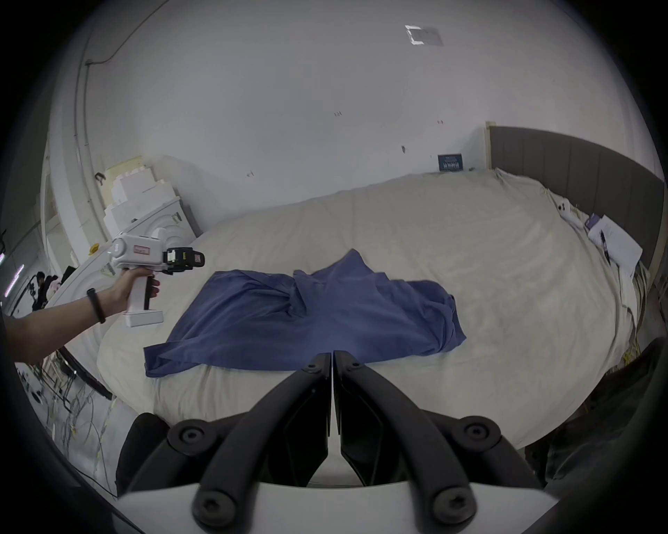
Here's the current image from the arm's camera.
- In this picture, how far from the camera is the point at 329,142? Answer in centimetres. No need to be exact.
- 102 cm.
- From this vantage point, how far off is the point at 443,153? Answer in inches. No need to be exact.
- 39 in.
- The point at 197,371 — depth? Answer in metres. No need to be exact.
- Approximately 0.29 m.
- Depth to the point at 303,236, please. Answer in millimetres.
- 648 mm or so.
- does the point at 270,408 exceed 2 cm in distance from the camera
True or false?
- true
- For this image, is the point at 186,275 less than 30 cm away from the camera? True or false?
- false
